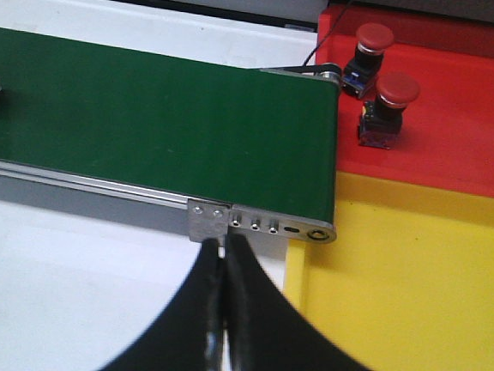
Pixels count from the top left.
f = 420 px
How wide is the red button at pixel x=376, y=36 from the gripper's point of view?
About 3.5cm.
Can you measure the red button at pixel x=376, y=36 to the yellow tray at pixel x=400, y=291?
About 24.5cm.
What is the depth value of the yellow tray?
About 35.3cm.
